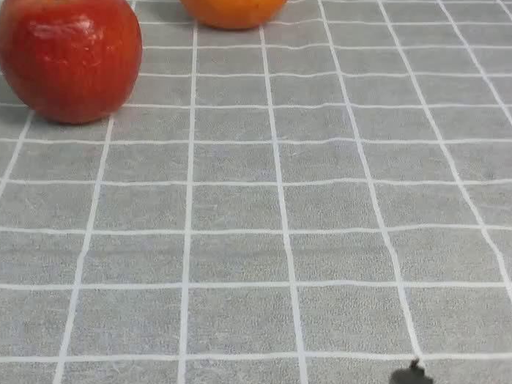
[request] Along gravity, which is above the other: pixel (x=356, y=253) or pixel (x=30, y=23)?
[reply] It's pixel (x=30, y=23).
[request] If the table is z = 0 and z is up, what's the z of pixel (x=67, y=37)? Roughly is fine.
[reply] It's 6cm up.
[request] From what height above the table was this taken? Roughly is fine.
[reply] It's 21cm up.
